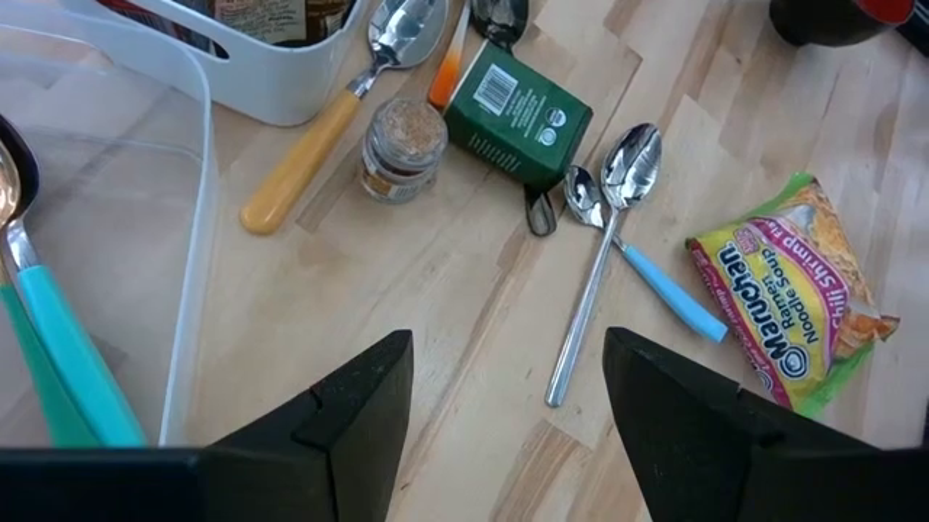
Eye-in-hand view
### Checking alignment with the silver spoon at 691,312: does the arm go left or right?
Right.

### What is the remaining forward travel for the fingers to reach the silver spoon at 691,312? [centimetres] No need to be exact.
19 centimetres.

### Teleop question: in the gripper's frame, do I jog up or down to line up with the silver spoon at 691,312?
Down.

